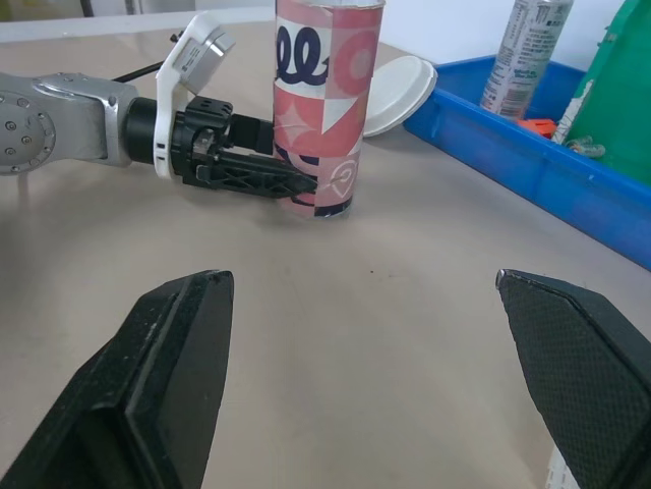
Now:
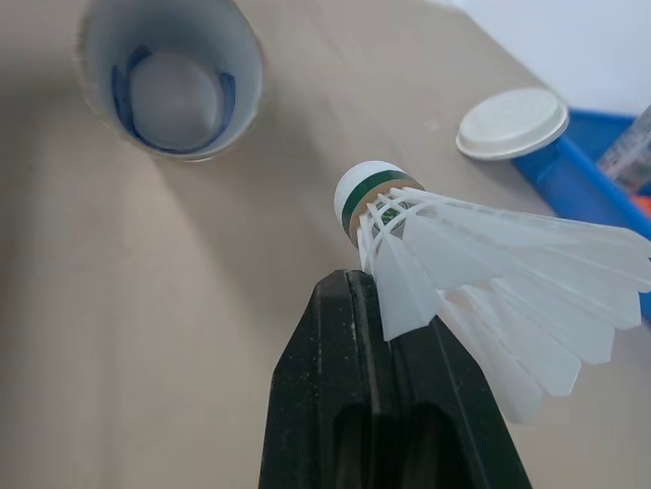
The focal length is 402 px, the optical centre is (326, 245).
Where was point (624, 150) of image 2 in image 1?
[497, 84]
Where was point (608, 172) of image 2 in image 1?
[492, 109]
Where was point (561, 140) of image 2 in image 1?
[437, 92]
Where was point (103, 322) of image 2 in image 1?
[20, 431]
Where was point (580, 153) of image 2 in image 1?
[457, 98]
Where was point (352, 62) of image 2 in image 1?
[226, 89]
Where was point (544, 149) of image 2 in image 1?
[427, 106]
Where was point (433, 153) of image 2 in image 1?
hidden
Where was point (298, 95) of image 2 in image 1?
hidden
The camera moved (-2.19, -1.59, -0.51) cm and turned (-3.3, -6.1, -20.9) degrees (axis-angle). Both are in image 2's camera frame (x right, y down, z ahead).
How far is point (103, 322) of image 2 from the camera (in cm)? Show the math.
Same point in image 1: (20, 431)
Lens distortion: small
With the camera's turn undone = (20, 431) rotated by (3.3, 6.1, 20.9) degrees = (49, 289)
Parallax in x = 49 − 103 = -54 px
Pixels from centre = 49 − 326 = -277 px
Depth = (focal length × move right − pixels from centre × move ahead) / parallax = (402 × (-2.19) − (-277) × (-0.51)) / (-54) = (-880.38 − 141.27) / (-54) = -1021.65 / (-54) = 18.9 cm
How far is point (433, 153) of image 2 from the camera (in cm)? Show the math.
Same point in image 1: hidden, so can't triangulate
Depth ≈ 39.3 cm
